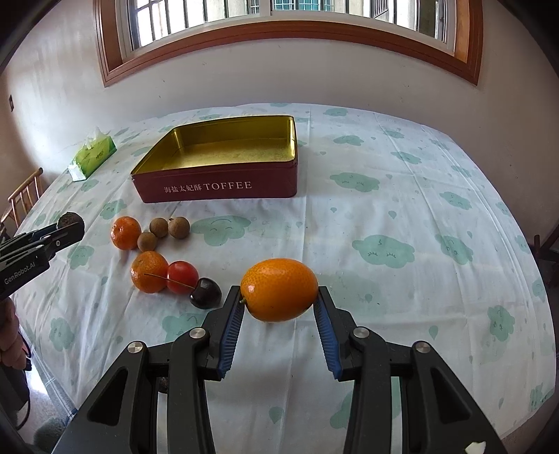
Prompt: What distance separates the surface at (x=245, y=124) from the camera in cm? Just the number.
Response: 35.1

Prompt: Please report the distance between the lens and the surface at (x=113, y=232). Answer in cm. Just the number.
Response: 20.0

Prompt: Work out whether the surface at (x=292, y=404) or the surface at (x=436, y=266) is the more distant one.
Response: surface at (x=436, y=266)

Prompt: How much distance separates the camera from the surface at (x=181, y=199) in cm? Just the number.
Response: 27.0

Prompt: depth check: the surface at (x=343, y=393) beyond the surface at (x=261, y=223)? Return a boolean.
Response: False

